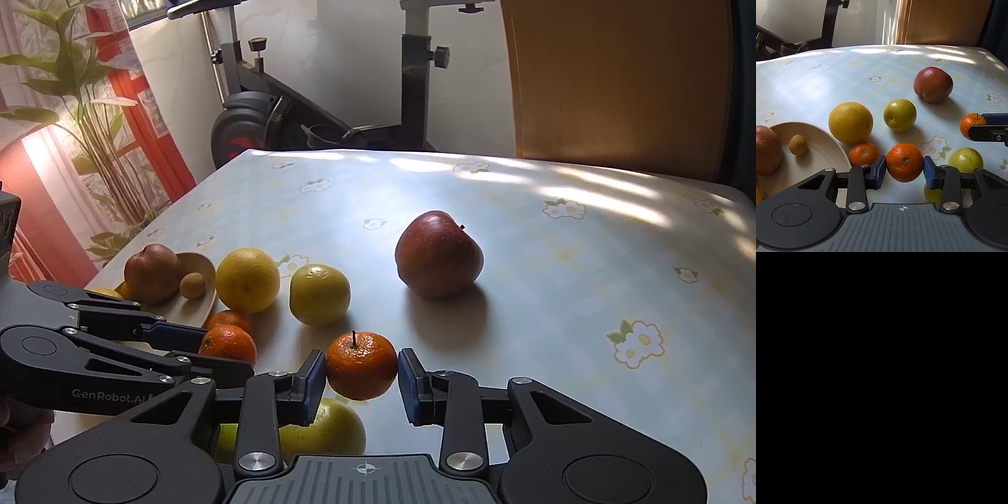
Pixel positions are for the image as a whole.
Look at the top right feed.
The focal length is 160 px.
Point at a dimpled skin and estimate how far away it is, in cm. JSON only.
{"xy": [904, 160], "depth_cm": 13.9}
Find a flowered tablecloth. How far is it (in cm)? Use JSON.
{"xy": [821, 87], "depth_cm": 28.3}
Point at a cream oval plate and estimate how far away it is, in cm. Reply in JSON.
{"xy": [821, 154], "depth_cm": 19.2}
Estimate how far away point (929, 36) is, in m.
0.491
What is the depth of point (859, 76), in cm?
31.6
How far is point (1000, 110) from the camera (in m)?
0.307
